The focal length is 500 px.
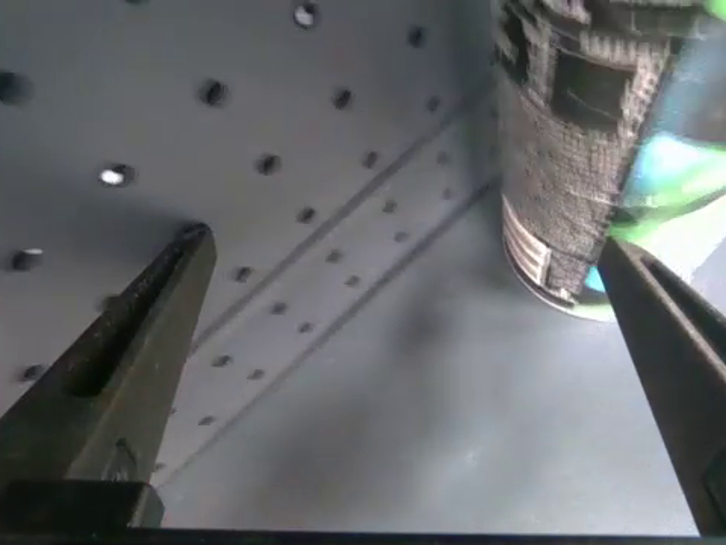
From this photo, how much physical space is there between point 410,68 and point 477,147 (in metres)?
0.050

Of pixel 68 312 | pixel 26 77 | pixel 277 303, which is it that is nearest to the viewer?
pixel 26 77

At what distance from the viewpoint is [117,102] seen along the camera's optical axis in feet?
0.290

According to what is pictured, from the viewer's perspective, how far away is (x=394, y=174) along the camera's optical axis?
5.88 inches

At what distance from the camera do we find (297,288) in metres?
0.158

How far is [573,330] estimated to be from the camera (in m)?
0.173

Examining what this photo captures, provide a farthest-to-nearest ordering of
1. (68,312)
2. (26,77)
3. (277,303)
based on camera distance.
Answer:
(277,303)
(68,312)
(26,77)

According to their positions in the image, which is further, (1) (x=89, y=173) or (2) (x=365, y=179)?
(2) (x=365, y=179)

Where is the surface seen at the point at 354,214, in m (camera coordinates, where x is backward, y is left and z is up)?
(-0.150, 0.002, 0.018)

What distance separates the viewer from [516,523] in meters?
0.150

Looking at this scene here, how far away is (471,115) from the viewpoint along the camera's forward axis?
6.01 inches

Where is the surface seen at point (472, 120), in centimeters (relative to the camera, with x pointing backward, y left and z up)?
(-15.4, -3.4, 4.7)

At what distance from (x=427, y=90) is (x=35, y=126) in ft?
0.301

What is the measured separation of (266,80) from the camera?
10.3 centimetres

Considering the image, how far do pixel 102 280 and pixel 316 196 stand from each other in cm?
5.7

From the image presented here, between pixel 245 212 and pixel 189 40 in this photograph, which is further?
pixel 245 212

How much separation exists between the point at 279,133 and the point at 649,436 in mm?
146

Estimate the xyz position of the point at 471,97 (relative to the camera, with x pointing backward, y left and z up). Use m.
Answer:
(-0.147, -0.032, 0.052)

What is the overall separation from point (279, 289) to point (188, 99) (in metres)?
0.070

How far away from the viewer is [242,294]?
5.66 inches

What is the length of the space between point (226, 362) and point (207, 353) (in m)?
0.010

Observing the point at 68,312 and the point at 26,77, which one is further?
the point at 68,312

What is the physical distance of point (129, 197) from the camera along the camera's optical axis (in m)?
0.102
